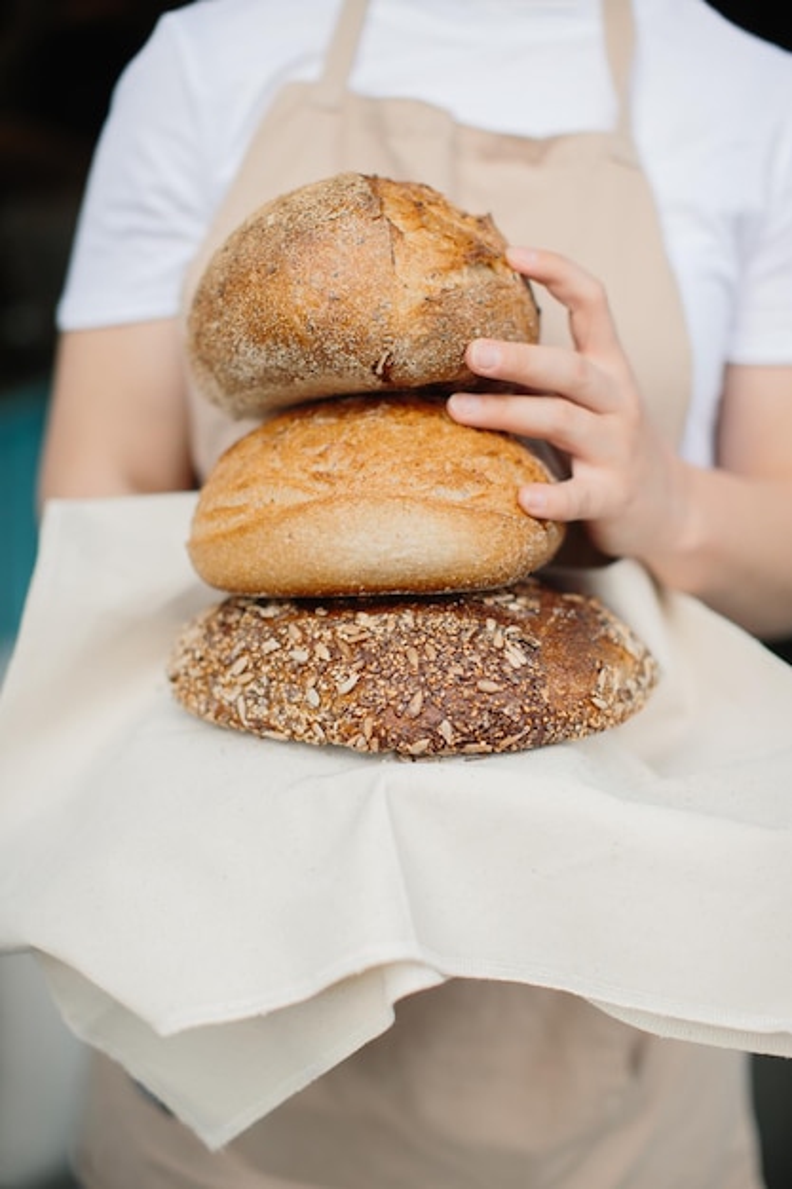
distance camera to the surface at <113, 312>: 1016 mm.
distance camera to the surface at <130, 266>: 1013 mm.
distance camera to the white bread loaf at <367, 504>: 767 mm.
distance camera to the surface at <635, 603>: 893 mm.
distance camera to the round rustic loaf at <413, 671>: 783 mm.
distance camera to the surface at <295, 884>: 753 mm.
the surface at <295, 884> to the white bread loaf at <367, 504> dist: 165 mm.
d(the surface at <130, 266>, the round rustic loaf at <413, 671>): 356 mm.
